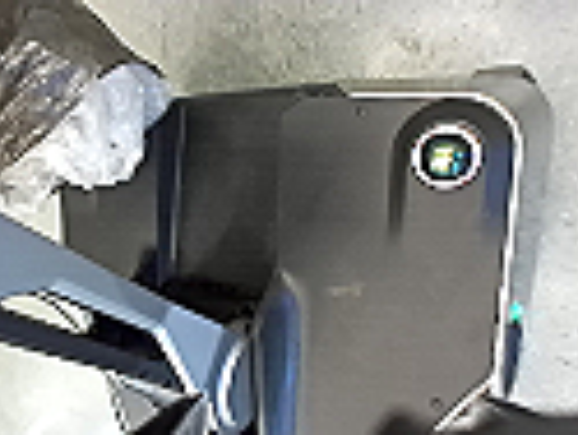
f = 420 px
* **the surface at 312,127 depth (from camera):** 421 millimetres
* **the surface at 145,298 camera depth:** 354 millimetres
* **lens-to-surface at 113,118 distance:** 422 millimetres
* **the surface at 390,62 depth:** 626 millimetres
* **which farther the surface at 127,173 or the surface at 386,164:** the surface at 127,173
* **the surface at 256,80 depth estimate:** 746 millimetres
